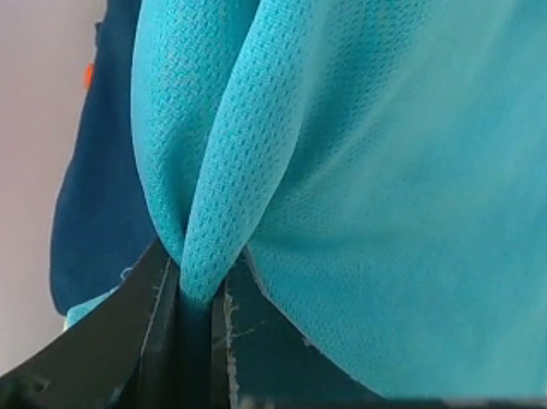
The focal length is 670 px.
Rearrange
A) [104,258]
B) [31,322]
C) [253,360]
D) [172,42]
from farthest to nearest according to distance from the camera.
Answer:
[31,322], [104,258], [172,42], [253,360]

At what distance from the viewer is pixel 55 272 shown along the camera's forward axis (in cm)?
36.8

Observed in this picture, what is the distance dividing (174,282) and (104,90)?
29.8 centimetres

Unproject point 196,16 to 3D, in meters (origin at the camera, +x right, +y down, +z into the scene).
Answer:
(-0.012, -0.030, 0.103)

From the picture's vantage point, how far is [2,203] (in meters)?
0.47

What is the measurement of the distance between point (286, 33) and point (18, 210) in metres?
0.43

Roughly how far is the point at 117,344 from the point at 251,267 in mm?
38

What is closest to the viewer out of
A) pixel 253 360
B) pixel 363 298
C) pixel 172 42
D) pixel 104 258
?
pixel 253 360

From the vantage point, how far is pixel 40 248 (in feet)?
1.66

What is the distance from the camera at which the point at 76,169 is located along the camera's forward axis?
14.88 inches

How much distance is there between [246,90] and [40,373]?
1.86 inches

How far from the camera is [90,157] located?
379 millimetres

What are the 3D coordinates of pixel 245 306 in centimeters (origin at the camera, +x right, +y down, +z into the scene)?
(-0.4, 1.5, 10.0)

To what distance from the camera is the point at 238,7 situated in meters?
0.10

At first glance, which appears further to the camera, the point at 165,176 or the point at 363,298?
the point at 363,298

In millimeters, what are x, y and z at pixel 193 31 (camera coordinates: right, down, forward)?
(-13, -27, 103)

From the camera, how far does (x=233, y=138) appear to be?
0.323 feet

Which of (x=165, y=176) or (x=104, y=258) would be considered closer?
(x=165, y=176)

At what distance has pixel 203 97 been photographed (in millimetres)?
105

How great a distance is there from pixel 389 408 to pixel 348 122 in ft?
0.30

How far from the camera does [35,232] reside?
0.50m

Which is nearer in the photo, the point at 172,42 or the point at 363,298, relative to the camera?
the point at 172,42

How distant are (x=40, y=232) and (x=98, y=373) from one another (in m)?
0.46
